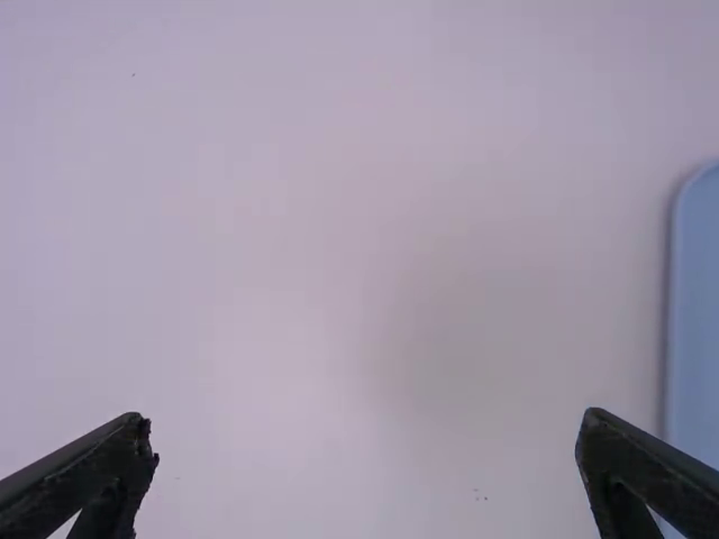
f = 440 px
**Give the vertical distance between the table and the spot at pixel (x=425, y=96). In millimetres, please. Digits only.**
0

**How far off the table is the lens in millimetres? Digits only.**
273

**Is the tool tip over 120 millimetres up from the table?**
Yes

